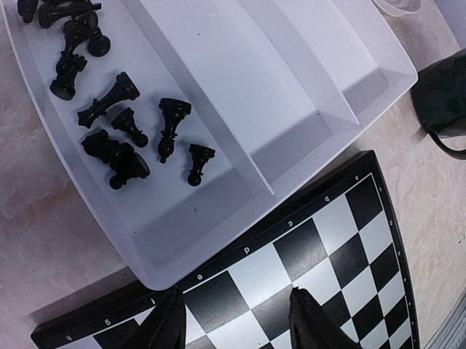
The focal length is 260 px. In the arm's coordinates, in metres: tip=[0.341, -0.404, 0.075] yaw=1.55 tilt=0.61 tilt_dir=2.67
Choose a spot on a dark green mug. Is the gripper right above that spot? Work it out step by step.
Dark green mug: at (439, 92)
Where the gripper would land: (211, 271)
Offset right in the picture ≈ 0.219 m
Offset up in the picture ≈ 0.134 m
Picture right, in the arm's axes = (cos(yaw), sin(yaw)) = (cos(1.55), sin(1.55)) = (0.021, 1.000)
Picture up, in the arm's axes = (-sin(yaw), cos(yaw)) = (-1.000, 0.021)
Move = offset right × picture right + offset up × picture up = 0.219 × (0.021, 1.000) + 0.134 × (-1.000, 0.021) = (-0.129, 0.222) m
Target = tip + move = (0.341, -0.404) + (-0.129, 0.222) = (0.212, -0.182) m
Length of the move = √((-0.129)² + 0.222²) = 0.257 m
Lined up (within 0.02 m)? 0.257 ≥ 0.02, so no
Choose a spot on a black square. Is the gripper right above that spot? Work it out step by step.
Black square: at (300, 249)
Where the gripper would land: (211, 271)
Offset right in the picture ≈ 0.057 m
Offset up in the picture ≈ 0.008 m
Picture right, in the arm's axes = (cos(yaw), sin(yaw)) = (cos(1.55), sin(1.55)) = (0.021, 1.000)
Picture up, in the arm's axes = (-sin(yaw), cos(yaw)) = (-1.000, 0.021)
Move = offset right × picture right + offset up × picture up = 0.057 × (0.021, 1.000) + 0.008 × (-1.000, 0.021) = (-0.007, 0.057) m
Target = tip + move = (0.341, -0.404) + (-0.007, 0.057) = (0.334, -0.347) m
Length of the move = √((-0.007)² + 0.057²) = 0.057 m
Lined up (within 0.02 m)? 0.057 ≥ 0.02, so no
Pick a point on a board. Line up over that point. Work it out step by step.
Board: at (330, 243)
Where the gripper would land: (211, 271)
Offset right in the picture ≈ 0.082 m
Offset up in the picture ≈ 0.009 m
Picture right, in the arm's axes = (cos(yaw), sin(yaw)) = (cos(1.55), sin(1.55)) = (0.021, 1.000)
Picture up, in the arm's axes = (-sin(yaw), cos(yaw)) = (-1.000, 0.021)
Move = offset right × picture right + offset up × picture up = 0.082 × (0.021, 1.000) + 0.009 × (-1.000, 0.021) = (-0.007, 0.082) m
Target = tip + move = (0.341, -0.404) + (-0.007, 0.082) = (0.334, -0.322) m
Length of the move = √((-0.007)² + 0.082²) = 0.082 m
Lined up before moving (within 0.02 m)? 0.082 ≥ 0.02, so no
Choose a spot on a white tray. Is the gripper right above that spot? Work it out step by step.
White tray: at (284, 79)
Where the gripper would land: (211, 271)
Offset right in the picture ≈ 0.058 m
Offset up in the picture ≈ 0.126 m
Picture right, in the arm's axes = (cos(yaw), sin(yaw)) = (cos(1.55), sin(1.55)) = (0.021, 1.000)
Picture up, in the arm's axes = (-sin(yaw), cos(yaw)) = (-1.000, 0.021)
Move = offset right × picture right + offset up × picture up = 0.058 × (0.021, 1.000) + 0.126 × (-1.000, 0.021) = (-0.125, 0.061) m
Target = tip + move = (0.341, -0.404) + (-0.125, 0.061) = (0.216, -0.343) m
Length of the move = √((-0.125)² + 0.061²) = 0.139 m
Lined up (within 0.02 m)? 0.139 ≥ 0.02, so no
